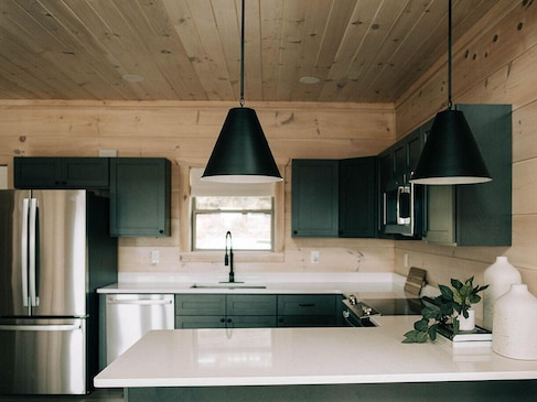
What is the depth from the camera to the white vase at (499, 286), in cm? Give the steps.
Edges: (518, 270), (483, 327)
True span across the line of sight ≈ 30.9 cm
Apparent span = √((518 − 483)² + (327 − 270)²) = 67 px
Focal length ≈ 480 px
Depth = focal length × true span ÷ apparent span = 480 × 30.9 ÷ 67 = 221.4 cm
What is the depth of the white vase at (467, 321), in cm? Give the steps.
Edges: (469, 308), (469, 331)
True span across the line of sight ≈ 10.5 cm
Apparent span = 331 − 308 = 23 px
Depth = focal length × true span ÷ apparent span = 480 × 10.5 ÷ 23 = 219.1 cm
